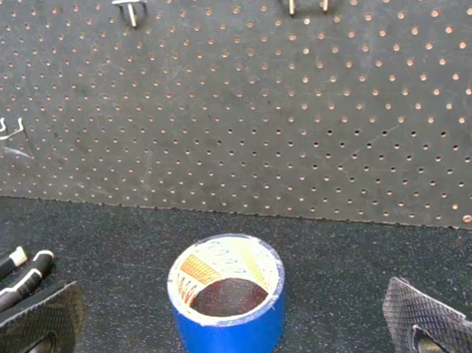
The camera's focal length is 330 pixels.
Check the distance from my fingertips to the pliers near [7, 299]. 30 centimeters
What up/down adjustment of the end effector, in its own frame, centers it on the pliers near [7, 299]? 16 centimeters down
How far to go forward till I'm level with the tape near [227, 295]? 14 centimeters
